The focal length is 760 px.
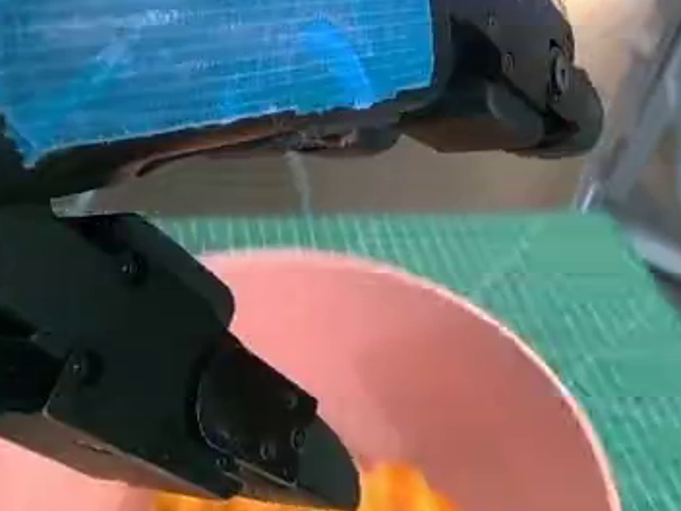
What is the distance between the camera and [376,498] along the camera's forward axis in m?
0.269

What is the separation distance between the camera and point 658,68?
96.5 centimetres

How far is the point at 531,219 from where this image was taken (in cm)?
49.7

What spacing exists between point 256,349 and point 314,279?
0.118 feet

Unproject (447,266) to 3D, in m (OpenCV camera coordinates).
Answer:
(0.064, 0.006, 0.449)

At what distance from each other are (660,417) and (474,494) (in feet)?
0.481

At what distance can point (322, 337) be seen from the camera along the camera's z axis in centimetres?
31.5

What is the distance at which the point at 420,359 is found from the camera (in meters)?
0.308

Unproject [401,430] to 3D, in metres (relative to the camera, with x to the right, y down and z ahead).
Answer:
(0.026, 0.072, 0.316)

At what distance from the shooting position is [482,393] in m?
0.294

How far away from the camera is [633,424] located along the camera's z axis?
37.7 centimetres

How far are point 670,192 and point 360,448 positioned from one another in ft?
2.879

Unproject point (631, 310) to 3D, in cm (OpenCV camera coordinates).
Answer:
(17.5, 3.4, 44.1)

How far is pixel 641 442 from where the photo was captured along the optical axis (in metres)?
0.369

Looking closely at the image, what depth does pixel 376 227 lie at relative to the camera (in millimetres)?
466

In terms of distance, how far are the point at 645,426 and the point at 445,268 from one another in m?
0.142
